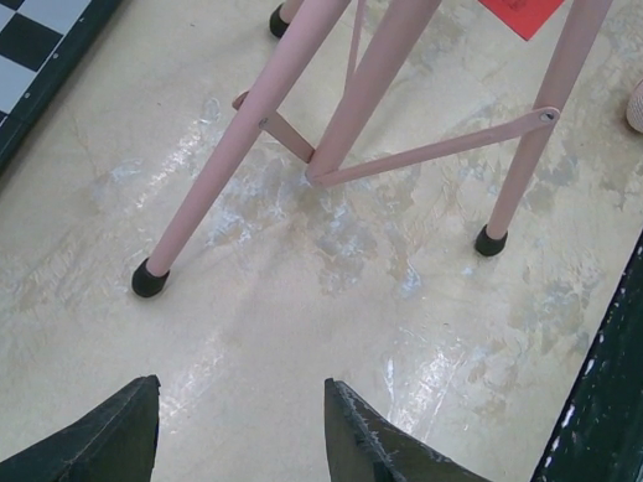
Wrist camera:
moving the gripper 9.7 in forward: do the fingertips end up past the tripod leg at pixel (258, 108)?
[A] No
[B] Yes
[B] Yes

Measured perpendicular to the gripper's pointing axis, is the tripod leg at pixel (258, 108) at most 2 in away?
[A] Yes
[B] No
[A] Yes

